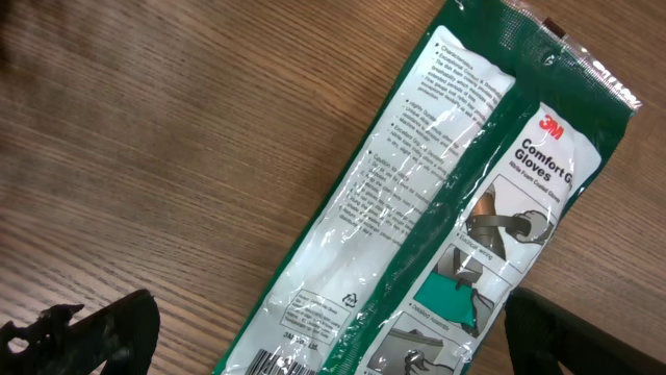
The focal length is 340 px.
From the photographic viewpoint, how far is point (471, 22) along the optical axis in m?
0.187

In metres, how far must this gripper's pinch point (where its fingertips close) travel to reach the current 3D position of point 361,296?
0.097

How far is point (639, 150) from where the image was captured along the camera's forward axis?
219mm

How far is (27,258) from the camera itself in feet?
0.565

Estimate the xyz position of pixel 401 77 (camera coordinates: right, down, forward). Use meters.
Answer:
(0.036, -0.060, 0.182)

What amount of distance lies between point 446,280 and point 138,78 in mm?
200

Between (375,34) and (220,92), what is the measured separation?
91mm

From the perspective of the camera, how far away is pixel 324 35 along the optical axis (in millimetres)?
184

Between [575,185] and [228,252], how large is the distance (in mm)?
208

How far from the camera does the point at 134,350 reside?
84mm

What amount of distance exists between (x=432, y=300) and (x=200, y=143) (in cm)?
15.6

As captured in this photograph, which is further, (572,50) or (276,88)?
(572,50)

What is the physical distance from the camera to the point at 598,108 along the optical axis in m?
0.203

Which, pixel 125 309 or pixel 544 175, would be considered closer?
pixel 125 309

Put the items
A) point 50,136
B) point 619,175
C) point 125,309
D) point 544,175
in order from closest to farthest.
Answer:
point 125,309 < point 50,136 < point 544,175 < point 619,175

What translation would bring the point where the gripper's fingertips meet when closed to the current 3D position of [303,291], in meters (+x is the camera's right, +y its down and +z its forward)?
(-0.016, 0.021, 0.085)

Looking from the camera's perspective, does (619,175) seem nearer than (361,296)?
No

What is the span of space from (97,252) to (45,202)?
0.116 feet

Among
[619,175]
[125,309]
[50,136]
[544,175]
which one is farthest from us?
[619,175]

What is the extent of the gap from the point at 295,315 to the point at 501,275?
122mm

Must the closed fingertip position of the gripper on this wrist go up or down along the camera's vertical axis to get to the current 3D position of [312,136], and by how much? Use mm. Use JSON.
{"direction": "up", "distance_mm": 62}

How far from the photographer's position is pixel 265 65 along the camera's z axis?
181 millimetres

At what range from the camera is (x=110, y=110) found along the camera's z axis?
0.563ft

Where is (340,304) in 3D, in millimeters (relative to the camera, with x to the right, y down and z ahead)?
(3, 64, 185)

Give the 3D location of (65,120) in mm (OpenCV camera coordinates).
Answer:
(-136, -34, 169)

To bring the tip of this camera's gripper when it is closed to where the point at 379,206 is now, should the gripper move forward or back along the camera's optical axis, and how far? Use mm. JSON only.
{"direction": "forward", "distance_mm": 88}

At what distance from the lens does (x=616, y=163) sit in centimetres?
21.7
